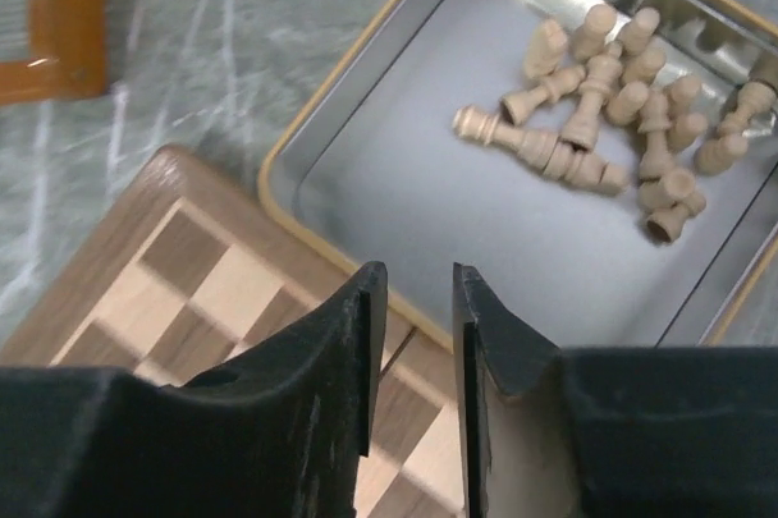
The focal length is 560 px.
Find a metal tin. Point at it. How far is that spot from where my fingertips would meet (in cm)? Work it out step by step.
Where the fingertips would meet: at (418, 278), depth: about 14.9 cm
Metal tin: at (390, 192), depth: about 27.2 cm
Forward = object depth - fingertip depth = 27.2 - 14.9 = 12.3 cm
Right of the fingertips: about -1.8 cm
Down from the fingertips: about -2.6 cm
Straight-line distance = sqrt(forward^2 + right^2 + down^2) = sqrt(12.3^2 + (-1.8)^2 + (-2.6)^2) = 12.7 cm
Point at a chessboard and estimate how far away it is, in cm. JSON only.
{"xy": [191, 278], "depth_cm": 24.6}
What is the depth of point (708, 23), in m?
0.24
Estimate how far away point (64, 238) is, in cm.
27.6
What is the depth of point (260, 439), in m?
0.06
